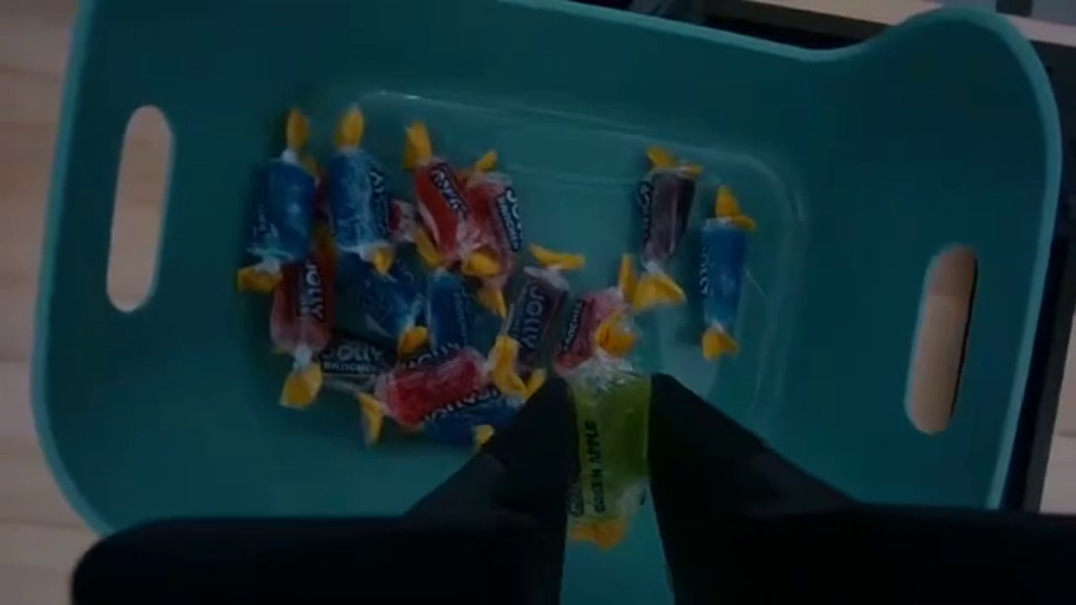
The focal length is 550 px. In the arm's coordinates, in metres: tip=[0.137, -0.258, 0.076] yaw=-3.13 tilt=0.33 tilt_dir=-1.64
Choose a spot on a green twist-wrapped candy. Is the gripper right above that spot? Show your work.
Green twist-wrapped candy: at (607, 452)
Going straight down, the gripper lands at: (595, 397)
Gap right in the image ≈ 0.000 m
Gap up in the image ≈ -0.007 m
Image right, in the arm's axes = (cos(yaw), sin(yaw)) = (cos(-3.13), sin(-3.13)) = (-1.000, -0.012)
Image up, in the arm's axes = (-sin(yaw), cos(yaw)) = (0.012, -1.000)
Move = gap right · image right + gap up · image up = 0.000 · (-1.000, -0.012) + (-0.007) · (0.012, -1.000) = (0.000, 0.007) m
New position = tip + move = (0.137, -0.258) + (0.000, 0.007) = (0.137, -0.251) m
Length of the move = √(0.000² + 0.007²) = 0.007 m
Lined up (within 0.02 m)? 0.007 < 0.02, so yes
